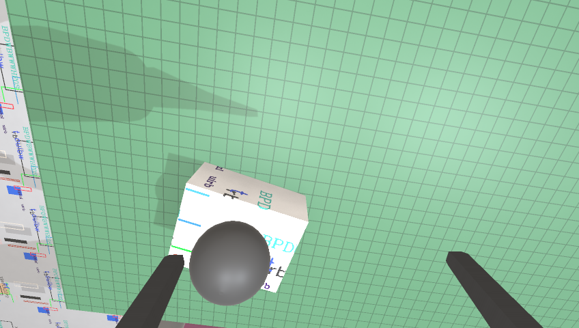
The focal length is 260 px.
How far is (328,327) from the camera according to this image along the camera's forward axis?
298 mm

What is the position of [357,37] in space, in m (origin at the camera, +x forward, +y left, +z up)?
(0.191, -0.050, 0.092)

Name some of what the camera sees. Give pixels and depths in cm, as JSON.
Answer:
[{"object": "ball", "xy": [229, 263], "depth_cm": 15.1}, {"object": "box", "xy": [245, 204], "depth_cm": 19.1}]

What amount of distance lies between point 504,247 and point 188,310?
0.34 metres

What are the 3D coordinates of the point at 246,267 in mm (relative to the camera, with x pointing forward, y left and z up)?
(154, 26, -61)

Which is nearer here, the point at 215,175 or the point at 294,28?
the point at 294,28

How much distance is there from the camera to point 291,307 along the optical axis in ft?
0.94

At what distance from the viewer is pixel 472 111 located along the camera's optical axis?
209mm

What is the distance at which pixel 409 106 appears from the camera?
208mm

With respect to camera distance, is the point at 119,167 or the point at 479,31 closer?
the point at 479,31

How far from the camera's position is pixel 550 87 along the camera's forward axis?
0.20m

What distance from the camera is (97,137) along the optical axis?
0.22m

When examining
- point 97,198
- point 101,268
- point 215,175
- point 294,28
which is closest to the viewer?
point 294,28

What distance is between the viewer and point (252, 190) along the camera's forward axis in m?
0.21

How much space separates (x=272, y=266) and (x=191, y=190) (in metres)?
0.09

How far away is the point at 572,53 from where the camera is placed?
0.19 m

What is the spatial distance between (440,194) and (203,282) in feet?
0.69

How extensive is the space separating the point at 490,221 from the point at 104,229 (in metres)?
0.37
